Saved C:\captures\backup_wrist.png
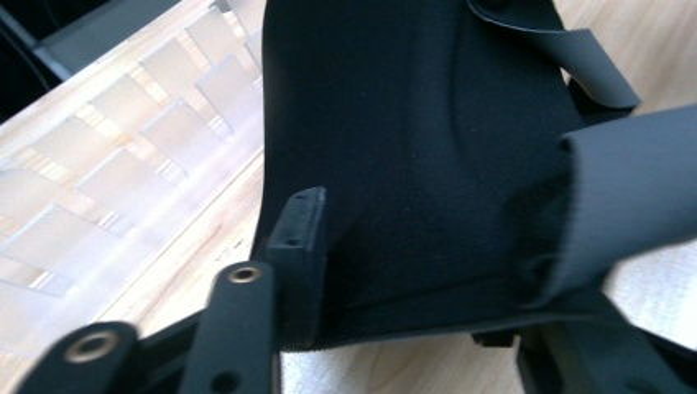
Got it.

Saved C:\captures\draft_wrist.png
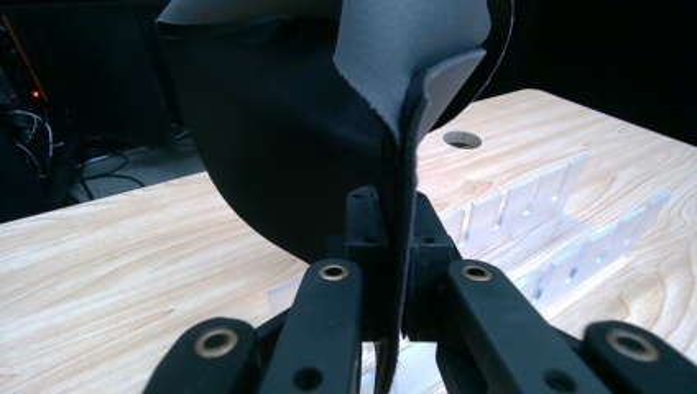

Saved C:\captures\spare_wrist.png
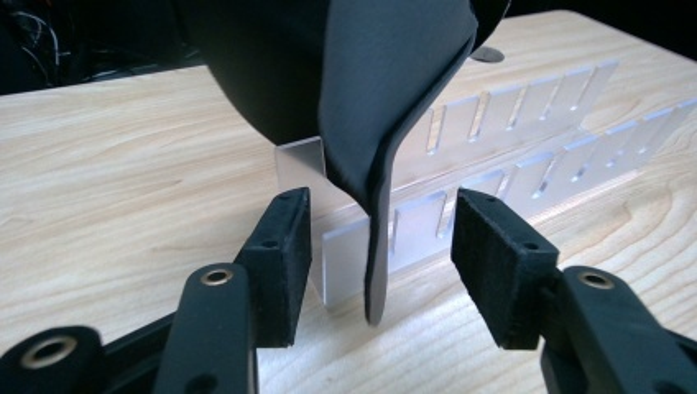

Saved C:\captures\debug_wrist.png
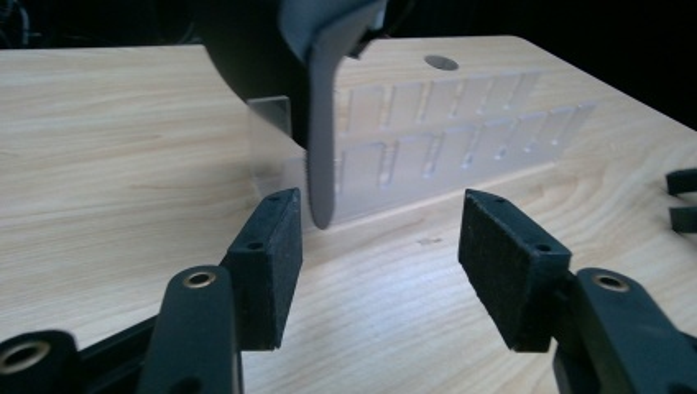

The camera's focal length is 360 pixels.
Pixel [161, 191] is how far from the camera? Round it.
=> 0.25 m
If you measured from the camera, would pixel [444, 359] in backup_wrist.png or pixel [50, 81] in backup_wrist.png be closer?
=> pixel [444, 359] in backup_wrist.png
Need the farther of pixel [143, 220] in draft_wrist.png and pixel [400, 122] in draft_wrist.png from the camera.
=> pixel [143, 220] in draft_wrist.png
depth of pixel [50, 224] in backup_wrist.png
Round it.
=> 0.16 m
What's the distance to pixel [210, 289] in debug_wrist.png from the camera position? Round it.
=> 0.06 m
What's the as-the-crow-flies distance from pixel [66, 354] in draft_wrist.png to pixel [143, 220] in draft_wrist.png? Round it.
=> 0.13 m
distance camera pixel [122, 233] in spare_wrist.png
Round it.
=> 0.23 m
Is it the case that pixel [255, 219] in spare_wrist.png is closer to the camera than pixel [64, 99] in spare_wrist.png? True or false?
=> true
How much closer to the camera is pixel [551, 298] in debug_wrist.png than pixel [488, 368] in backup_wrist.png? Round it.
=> 0.07 m
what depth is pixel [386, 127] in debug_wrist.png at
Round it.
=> 0.30 m
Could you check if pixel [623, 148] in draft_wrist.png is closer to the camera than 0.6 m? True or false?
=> true
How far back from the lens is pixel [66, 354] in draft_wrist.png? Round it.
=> 0.23 m
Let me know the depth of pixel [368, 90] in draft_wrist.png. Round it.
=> 0.07 m
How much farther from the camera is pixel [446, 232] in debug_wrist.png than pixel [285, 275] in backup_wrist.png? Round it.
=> 0.19 m
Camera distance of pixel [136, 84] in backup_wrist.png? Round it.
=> 0.23 m
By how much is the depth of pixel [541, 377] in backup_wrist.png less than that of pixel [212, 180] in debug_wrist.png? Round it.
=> 0.20 m
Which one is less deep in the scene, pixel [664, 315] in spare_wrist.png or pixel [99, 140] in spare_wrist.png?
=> pixel [664, 315] in spare_wrist.png
